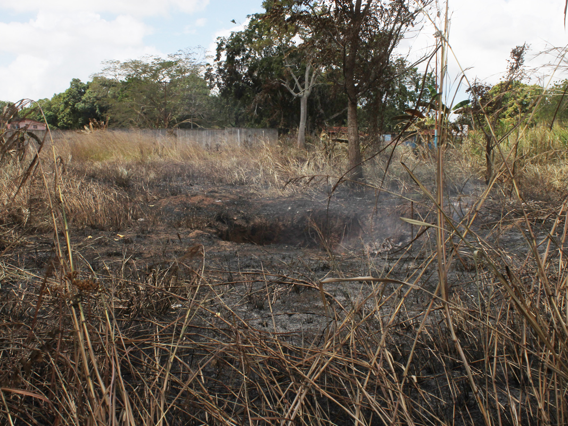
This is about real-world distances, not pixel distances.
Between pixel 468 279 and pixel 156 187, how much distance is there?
4.96m

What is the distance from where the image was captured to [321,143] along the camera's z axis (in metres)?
8.09

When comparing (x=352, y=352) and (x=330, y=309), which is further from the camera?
(x=330, y=309)

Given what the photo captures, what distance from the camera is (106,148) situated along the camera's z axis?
9867 mm

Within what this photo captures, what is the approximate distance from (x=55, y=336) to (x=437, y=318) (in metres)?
1.42

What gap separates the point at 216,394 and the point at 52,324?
66 centimetres

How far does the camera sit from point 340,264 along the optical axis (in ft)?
8.82

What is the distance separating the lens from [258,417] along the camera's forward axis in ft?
3.28

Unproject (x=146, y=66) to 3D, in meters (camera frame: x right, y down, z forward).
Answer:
(-10.14, -10.74, 29.44)

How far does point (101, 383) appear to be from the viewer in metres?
0.79

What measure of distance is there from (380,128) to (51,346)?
6.44 m

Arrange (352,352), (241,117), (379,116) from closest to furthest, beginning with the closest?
(352,352) < (379,116) < (241,117)

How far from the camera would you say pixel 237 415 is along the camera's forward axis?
110 cm

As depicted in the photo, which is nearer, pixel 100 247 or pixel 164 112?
pixel 100 247

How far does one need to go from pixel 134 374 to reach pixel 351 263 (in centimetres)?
180

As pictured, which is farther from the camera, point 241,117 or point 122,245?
point 241,117

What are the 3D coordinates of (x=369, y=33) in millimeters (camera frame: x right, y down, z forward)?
(1243, -2615, 5887)

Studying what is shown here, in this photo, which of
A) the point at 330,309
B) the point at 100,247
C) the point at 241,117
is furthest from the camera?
the point at 241,117

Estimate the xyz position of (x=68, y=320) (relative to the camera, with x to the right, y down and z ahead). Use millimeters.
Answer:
(-768, 382, 1423)

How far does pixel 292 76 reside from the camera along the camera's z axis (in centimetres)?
1697

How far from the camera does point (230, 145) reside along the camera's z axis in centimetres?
1294

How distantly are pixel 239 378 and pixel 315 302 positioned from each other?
783 millimetres

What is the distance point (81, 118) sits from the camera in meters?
34.2
